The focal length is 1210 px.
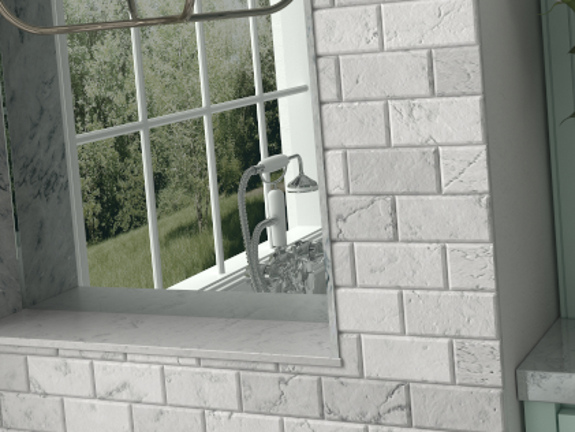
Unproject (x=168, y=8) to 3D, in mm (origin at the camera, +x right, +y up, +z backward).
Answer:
(-199, 348, -2015)

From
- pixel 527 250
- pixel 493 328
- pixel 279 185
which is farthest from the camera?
pixel 279 185

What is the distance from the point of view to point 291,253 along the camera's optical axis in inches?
79.0

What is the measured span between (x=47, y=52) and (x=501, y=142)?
0.84m

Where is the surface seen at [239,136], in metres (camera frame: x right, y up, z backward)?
(-0.08, 0.13, -2.01)

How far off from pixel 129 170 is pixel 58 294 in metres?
0.29

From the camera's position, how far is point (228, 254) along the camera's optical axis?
206cm

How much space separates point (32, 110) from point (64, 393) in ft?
1.69

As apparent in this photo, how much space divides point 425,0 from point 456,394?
546 millimetres

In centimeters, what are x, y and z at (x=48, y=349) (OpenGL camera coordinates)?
(-40, -22, -201)

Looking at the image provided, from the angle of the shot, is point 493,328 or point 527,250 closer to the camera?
point 493,328

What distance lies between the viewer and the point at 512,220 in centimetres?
179

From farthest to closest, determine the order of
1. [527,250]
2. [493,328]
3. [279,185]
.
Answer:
[279,185], [527,250], [493,328]

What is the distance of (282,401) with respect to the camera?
73.0 inches

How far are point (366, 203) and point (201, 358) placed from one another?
377mm

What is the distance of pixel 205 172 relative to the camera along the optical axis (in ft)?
6.70

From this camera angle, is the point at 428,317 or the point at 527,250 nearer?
the point at 428,317

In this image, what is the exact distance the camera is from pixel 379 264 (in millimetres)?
1753

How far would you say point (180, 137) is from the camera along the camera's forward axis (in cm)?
205

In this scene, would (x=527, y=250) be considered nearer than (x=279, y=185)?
Yes

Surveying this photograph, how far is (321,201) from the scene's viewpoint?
5.79 feet

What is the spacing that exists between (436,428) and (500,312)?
0.64ft

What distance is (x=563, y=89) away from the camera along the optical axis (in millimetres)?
1964
